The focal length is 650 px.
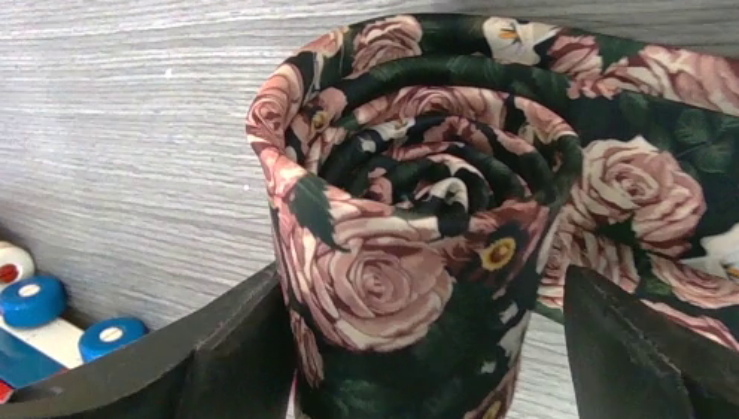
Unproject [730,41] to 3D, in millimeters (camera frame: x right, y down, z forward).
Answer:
(69, -32, 115)

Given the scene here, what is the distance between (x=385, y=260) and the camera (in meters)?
0.093

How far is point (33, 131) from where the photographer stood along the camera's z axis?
29.2 centimetres

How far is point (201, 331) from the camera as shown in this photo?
0.107m

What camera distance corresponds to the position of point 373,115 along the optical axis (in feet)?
0.447

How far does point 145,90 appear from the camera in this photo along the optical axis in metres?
0.233

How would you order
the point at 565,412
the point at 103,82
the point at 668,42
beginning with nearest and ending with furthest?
the point at 668,42 → the point at 565,412 → the point at 103,82

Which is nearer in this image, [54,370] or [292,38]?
[292,38]

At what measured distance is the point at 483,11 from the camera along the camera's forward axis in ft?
0.473

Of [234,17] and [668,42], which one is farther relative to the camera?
[234,17]

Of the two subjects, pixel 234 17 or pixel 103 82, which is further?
pixel 103 82

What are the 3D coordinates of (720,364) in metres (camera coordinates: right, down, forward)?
(0.048, 0.021, 0.083)

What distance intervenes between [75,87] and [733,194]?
0.767 feet

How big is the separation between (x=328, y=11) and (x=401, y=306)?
0.101m

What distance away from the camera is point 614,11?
4.98 inches

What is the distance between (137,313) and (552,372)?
7.85 inches

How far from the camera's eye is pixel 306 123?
0.129m

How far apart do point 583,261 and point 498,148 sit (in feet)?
0.130

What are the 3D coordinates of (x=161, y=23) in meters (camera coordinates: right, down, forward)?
(-0.066, -0.060, 0.213)

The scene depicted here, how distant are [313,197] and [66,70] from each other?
201 mm

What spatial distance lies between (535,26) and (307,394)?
8.9 cm

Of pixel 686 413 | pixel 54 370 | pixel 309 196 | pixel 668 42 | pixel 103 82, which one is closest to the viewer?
pixel 686 413

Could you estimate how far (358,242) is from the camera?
93mm
